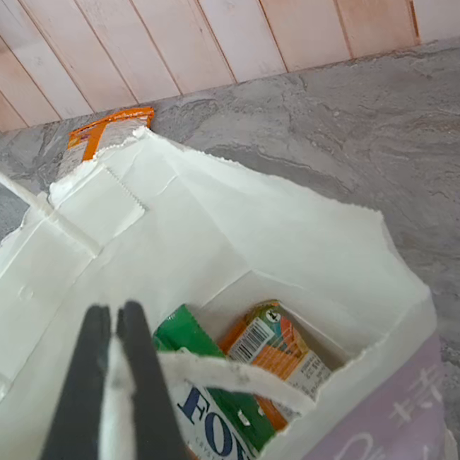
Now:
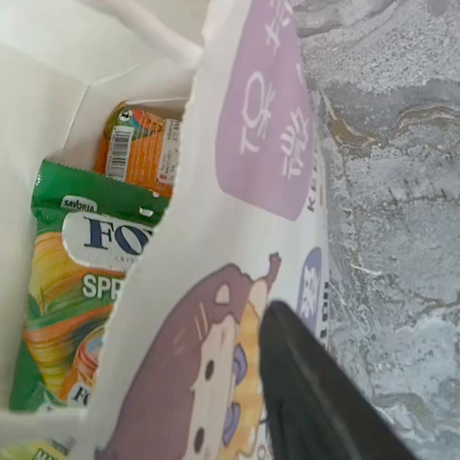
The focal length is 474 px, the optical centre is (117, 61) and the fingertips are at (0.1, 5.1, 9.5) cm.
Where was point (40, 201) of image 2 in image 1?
[162, 336]
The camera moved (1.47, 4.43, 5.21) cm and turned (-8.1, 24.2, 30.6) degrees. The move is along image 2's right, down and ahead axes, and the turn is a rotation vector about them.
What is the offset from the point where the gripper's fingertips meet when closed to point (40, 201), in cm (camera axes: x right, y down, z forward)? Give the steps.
Match in image 1: (162, 336)
Lens distortion: small, but non-square pixels can throw off triangulation
Depth ≈ 25.8 cm
Right of the camera ≈ -4.2 cm
Down from the camera ≈ 7.1 cm
Offset = (right, down, depth) − fingertips = (-4.2, 7.1, 25.8) − (0.1, 5.1, 9.5) = (-4.3, 2.0, 16.3) cm
Would the fingertips close on that exact spot? no
